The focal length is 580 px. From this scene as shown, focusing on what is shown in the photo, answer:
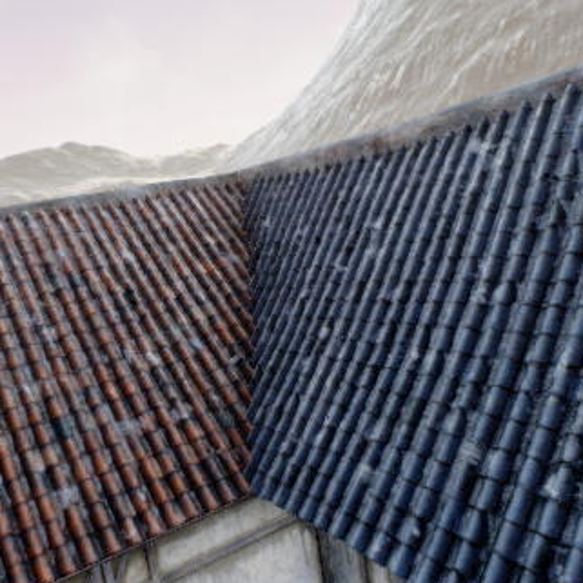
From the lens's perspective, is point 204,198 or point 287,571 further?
point 204,198

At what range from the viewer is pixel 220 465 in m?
5.39

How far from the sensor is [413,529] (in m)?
4.03

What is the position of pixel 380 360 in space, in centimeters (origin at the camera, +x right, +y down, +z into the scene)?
(70, 58, 504)

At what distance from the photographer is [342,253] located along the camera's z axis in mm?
6077

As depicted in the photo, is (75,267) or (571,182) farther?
(75,267)

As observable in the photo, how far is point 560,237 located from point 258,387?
2.98 metres

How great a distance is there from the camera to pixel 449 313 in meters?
4.75

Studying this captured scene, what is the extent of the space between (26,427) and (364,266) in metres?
3.49

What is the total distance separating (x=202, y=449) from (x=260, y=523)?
94 centimetres

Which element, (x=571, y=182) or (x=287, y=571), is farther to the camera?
(x=287, y=571)

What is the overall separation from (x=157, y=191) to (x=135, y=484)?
4258 millimetres

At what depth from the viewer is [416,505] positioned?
162 inches

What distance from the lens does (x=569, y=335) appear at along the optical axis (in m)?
4.02

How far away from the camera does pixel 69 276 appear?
20.6 ft

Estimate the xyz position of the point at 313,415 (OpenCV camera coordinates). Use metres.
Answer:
(0.16, 1.10, 5.28)

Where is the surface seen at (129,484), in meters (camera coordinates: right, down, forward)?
(-1.42, 1.69, 4.90)

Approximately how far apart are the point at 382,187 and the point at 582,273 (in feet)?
7.66

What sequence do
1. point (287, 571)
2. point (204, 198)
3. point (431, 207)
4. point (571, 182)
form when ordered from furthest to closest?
point (204, 198) → point (287, 571) → point (431, 207) → point (571, 182)

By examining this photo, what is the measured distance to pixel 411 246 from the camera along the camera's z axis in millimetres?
5468

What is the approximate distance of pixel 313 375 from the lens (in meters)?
5.56

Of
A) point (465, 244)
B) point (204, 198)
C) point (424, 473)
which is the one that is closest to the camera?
point (424, 473)

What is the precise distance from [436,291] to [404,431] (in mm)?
1172
